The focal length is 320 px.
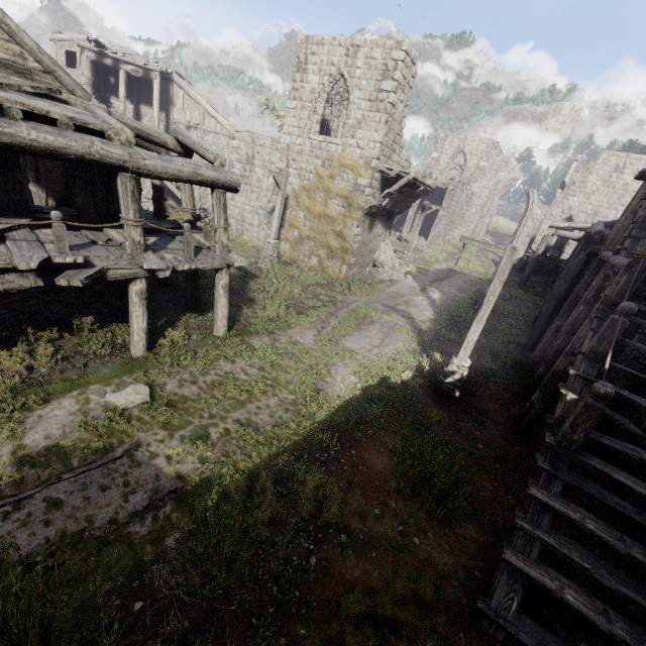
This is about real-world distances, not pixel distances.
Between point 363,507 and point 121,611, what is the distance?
388 centimetres

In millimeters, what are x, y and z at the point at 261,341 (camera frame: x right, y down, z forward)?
(-1991, 609, 10531)

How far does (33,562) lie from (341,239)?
54.7ft

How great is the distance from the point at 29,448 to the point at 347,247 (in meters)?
15.4

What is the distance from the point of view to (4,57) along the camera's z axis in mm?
6828

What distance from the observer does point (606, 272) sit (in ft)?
29.9

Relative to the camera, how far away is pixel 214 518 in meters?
4.90

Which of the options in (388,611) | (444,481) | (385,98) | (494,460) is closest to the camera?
(388,611)

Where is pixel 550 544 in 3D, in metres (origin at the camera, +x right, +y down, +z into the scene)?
(3.50, 3.40, 4.96)

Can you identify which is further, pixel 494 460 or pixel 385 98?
pixel 385 98

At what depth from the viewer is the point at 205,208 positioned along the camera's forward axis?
27844 millimetres

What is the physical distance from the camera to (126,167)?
7.24 metres

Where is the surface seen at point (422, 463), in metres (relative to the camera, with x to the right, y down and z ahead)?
(2.05, 2.90, 6.66)

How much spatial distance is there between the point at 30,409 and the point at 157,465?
2.87 m

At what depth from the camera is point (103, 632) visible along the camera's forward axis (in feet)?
12.5

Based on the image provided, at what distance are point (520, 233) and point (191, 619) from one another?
39304mm

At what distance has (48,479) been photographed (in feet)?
16.8

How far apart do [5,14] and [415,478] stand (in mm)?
12707

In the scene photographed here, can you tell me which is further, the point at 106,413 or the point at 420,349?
the point at 420,349

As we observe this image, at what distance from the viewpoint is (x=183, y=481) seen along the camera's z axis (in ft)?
18.3

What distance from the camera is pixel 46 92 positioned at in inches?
278

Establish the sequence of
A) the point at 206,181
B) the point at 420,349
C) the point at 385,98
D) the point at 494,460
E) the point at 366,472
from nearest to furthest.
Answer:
the point at 366,472, the point at 494,460, the point at 206,181, the point at 420,349, the point at 385,98

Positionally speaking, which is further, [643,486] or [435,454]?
[435,454]
